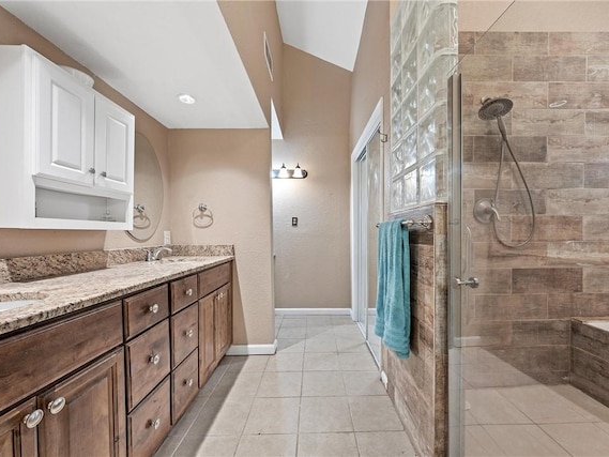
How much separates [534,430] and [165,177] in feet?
9.81

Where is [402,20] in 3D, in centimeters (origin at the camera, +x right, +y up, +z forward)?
(59, 123, 174)

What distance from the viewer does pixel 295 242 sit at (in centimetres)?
414

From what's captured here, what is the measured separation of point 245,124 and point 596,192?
248 centimetres

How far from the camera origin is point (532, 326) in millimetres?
1182

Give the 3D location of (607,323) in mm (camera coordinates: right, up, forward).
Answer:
(1029, -323, 960)

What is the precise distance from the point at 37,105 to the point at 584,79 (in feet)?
6.94

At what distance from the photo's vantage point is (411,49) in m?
1.61

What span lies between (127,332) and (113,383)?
18 centimetres

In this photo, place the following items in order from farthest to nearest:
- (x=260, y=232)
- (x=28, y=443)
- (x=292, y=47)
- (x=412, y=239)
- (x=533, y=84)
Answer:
1. (x=292, y=47)
2. (x=260, y=232)
3. (x=412, y=239)
4. (x=533, y=84)
5. (x=28, y=443)

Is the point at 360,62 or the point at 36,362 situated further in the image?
the point at 360,62

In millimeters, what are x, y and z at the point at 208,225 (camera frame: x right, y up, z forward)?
(-896, 31, 2831)

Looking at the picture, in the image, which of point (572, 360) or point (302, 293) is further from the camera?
point (302, 293)

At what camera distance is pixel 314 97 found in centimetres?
412

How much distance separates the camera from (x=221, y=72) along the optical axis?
72.4 inches

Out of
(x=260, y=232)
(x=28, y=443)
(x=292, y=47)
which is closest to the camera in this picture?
(x=28, y=443)

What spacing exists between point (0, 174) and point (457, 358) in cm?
209

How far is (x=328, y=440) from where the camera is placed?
5.39ft

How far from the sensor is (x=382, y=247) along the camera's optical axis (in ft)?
6.27

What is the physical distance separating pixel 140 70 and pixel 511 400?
2.57m

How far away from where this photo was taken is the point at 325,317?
13.3 feet

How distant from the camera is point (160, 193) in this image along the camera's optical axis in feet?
8.77

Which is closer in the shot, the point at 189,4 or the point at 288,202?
the point at 189,4
